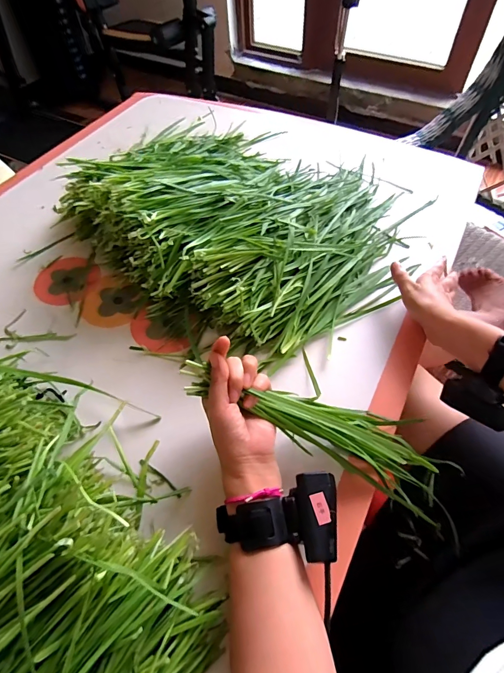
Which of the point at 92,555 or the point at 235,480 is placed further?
the point at 235,480

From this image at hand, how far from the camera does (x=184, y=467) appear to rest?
38.6cm

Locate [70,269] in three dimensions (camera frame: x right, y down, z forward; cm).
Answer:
(-27.6, -10.1, 55.7)

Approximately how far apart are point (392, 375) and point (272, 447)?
7.24 inches

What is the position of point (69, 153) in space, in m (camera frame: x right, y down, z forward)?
(-0.375, -0.375, 0.753)

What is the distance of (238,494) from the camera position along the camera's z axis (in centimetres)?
32.4

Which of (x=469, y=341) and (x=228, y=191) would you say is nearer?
(x=469, y=341)

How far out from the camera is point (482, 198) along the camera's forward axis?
3.624 feet

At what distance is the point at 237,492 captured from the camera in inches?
12.83

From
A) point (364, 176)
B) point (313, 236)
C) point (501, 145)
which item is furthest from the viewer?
point (501, 145)

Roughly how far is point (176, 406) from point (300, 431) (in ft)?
0.484

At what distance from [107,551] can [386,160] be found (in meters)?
0.749

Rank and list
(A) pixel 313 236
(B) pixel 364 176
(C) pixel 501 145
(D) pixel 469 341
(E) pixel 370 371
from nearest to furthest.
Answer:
(D) pixel 469 341 < (E) pixel 370 371 < (A) pixel 313 236 < (B) pixel 364 176 < (C) pixel 501 145

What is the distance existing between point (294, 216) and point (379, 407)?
0.912 feet

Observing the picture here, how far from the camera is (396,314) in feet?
1.576

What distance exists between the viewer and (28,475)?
30.4 centimetres

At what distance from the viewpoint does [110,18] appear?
2082mm

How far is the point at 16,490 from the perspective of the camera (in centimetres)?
29.2

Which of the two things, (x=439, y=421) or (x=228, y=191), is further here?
(x=228, y=191)

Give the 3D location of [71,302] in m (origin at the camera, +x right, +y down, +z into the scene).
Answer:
(-0.258, -0.048, 0.522)

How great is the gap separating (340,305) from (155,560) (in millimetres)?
351

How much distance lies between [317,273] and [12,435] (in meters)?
0.377

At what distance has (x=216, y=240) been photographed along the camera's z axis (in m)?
0.460
